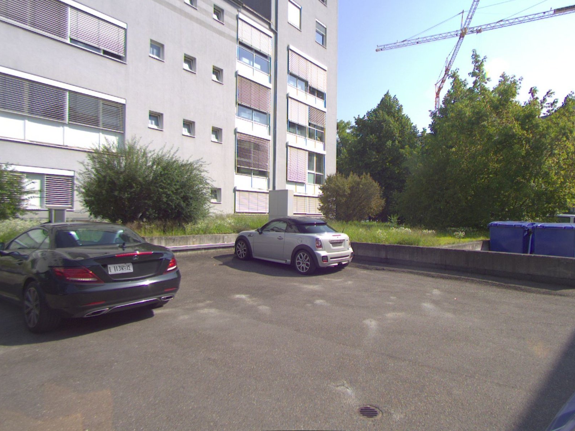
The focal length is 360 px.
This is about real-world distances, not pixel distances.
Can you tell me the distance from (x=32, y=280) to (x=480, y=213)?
17.0 meters

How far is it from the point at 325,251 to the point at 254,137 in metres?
15.7

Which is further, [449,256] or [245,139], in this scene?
[245,139]

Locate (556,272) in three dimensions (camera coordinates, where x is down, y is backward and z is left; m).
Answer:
(1.15, -7.14, -5.57)

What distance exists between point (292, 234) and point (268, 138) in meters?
13.3

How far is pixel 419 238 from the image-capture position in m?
10.0

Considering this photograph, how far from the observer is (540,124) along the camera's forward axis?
14112 millimetres

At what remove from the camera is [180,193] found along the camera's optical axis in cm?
1105

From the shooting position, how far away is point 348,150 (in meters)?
34.0

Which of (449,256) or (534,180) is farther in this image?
(534,180)

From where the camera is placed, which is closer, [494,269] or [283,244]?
[494,269]

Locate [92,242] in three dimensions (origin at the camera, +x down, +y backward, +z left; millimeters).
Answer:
(344, -4805, 2554)

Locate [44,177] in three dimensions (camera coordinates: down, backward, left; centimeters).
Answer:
(-132, -1310, 862)

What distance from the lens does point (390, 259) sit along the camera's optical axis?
9861 mm

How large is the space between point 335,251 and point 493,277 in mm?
3580

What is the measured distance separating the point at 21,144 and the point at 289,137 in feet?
47.1

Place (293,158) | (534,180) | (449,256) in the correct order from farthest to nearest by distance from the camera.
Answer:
(293,158) → (534,180) → (449,256)

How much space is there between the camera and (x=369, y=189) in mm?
20553

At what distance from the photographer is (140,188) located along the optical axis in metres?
10.7

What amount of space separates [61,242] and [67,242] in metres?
0.40

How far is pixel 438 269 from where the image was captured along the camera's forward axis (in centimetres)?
864

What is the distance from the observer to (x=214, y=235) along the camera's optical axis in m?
11.8

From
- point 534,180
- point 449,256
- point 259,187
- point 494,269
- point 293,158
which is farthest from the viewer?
point 293,158
